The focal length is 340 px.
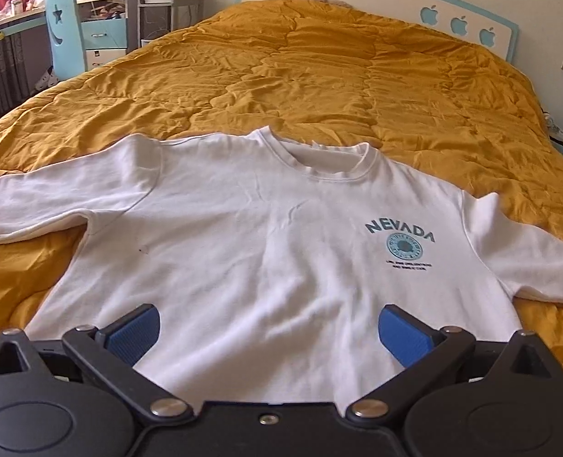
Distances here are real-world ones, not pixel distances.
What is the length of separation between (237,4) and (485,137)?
1270 mm

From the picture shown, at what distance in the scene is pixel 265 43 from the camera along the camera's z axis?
1214 mm

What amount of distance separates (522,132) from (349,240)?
1.027 metres

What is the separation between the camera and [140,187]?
1.337ft

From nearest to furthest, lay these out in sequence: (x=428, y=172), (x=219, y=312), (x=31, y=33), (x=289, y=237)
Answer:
(x=219, y=312)
(x=289, y=237)
(x=428, y=172)
(x=31, y=33)

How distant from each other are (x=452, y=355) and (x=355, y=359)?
20.5 cm

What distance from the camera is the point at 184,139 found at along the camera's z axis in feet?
1.650

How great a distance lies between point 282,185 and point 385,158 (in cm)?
18.7

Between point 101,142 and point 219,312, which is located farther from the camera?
point 101,142

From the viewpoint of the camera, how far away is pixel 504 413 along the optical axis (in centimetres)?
4.7

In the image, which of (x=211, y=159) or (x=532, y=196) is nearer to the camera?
(x=211, y=159)

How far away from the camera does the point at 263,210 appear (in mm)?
409

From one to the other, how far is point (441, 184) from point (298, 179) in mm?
237

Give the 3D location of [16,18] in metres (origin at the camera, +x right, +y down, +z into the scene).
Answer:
(-1.508, -1.217, 1.215)

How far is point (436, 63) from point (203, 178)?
50.84 inches

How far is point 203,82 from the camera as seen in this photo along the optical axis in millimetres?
792

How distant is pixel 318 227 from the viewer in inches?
15.63

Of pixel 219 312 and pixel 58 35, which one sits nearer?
pixel 219 312

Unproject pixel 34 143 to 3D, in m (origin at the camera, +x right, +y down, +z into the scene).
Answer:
(-0.421, -0.146, 0.458)

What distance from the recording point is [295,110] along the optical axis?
68.0cm

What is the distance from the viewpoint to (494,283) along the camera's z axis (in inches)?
13.82

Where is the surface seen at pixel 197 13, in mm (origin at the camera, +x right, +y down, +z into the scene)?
(-449, -1183, 1561)

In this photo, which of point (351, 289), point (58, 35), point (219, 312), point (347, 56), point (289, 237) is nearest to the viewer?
point (219, 312)
